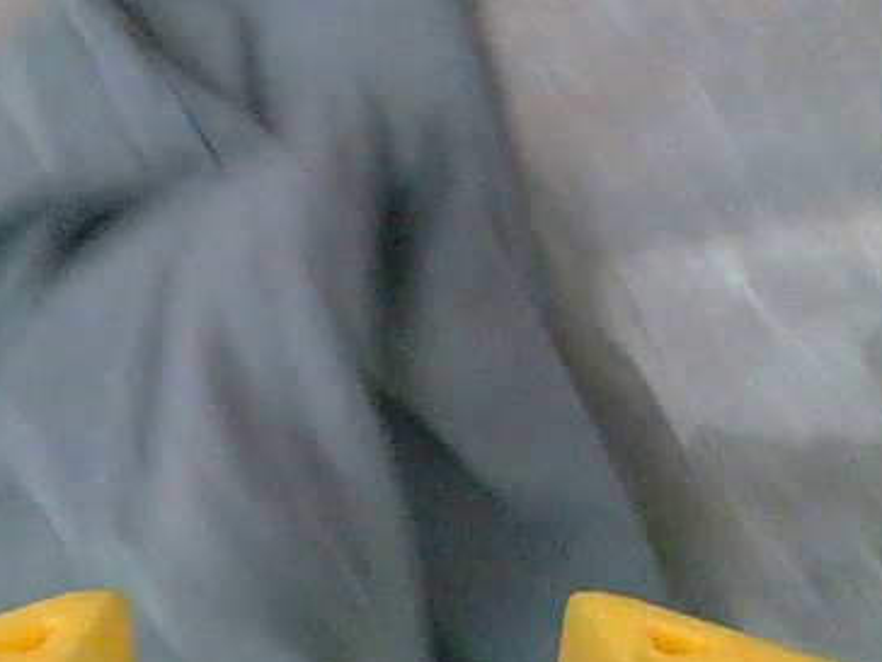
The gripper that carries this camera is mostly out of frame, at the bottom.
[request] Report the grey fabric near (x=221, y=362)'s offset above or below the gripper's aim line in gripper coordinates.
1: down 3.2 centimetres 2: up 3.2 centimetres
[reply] 1: down 3.2 centimetres
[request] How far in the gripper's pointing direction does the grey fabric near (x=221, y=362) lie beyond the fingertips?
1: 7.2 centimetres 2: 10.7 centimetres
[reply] 2: 10.7 centimetres
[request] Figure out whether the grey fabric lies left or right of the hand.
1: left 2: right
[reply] 1: left
